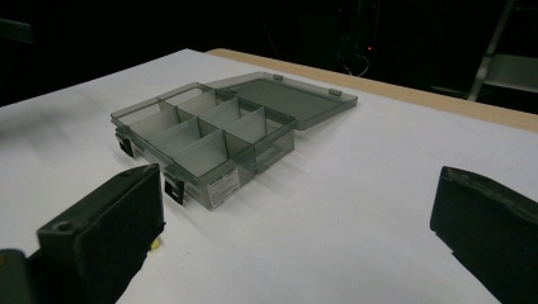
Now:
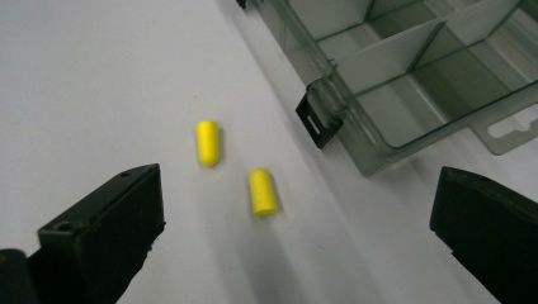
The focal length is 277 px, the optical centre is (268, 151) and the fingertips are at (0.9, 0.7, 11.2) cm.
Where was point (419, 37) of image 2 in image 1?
[217, 139]
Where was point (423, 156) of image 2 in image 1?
[242, 192]
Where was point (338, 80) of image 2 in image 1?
[176, 165]
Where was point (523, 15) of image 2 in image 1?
[270, 122]
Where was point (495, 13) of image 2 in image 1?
[256, 123]
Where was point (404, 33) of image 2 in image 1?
[204, 138]
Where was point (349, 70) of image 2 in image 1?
[184, 160]
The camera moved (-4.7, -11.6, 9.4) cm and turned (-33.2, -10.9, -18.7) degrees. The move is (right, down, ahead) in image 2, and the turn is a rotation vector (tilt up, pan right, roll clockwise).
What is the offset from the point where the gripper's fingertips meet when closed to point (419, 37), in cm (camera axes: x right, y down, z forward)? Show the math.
In image 1: (217, 139)
Lens distortion: small
Corrected for the turn = (217, 139) rotated by (33.2, 10.9, 18.7) degrees = (304, -55)
Parallax in x = 304 - 419 = -115 px
Pixels from centre = 304 - 268 = 36 px
Depth = (focal length × move right - pixels from centre × move ahead) / parallax = (277 × (-4.7) - 36 × 9.4) / (-115) = (-1301.9 - 338.4) / (-115) = -1640.3 / (-115) = 14.3 cm
Right of the camera ≈ 7.9 cm
Down from the camera ≈ -6.0 cm
From the fingertips = (right, down, depth) - fingertips = (7.9, -6.0, 14.3) - (0.9, 0.7, 11.2) = (7.0, -6.7, 3.1) cm
Between the fingers? no
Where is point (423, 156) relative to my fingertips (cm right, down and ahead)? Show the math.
In image 1: (242, 192)
Lens distortion: small
Corrected for the turn = (242, 192) rotated by (33.2, 10.9, 18.7) degrees = (311, 23)
Parallax in y = 23 - 156 = -133 px
Pixels from centre = 23 - 151 = -128 px
Depth = (focal length × move down - pixels from centre × move ahead) / parallax = (277 × (-11.6) - (-128) × 9.4) / (-133) = (-3213.2 - (-1203.2)) / (-133) = -2010 / (-133) = 15.1 cm
Right of the camera = (x - centre x) × depth / focal length = (423 - 268) × 15.1 / 277 = 8.4 cm
Down from the camera = (y - centre y) × depth / focal length = (156 - 151) × 15.1 / 277 = 0.3 cm
From the fingertips = (right, down, depth) - fingertips = (8.4, 0.3, 15.1) - (0.9, 0.7, 11.2) = (7.5, -0.4, 3.9) cm
Between the fingers? no
